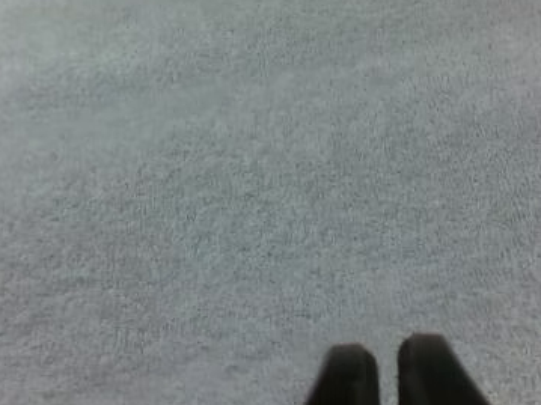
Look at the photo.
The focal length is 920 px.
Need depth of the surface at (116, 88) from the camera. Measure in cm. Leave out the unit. 53.4
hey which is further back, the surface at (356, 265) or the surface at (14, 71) surface at (14, 71)
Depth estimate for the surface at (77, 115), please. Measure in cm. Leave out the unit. 52.1
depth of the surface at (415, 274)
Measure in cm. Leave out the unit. 40.3
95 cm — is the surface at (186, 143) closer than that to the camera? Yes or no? yes
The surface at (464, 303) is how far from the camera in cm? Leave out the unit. 38.7
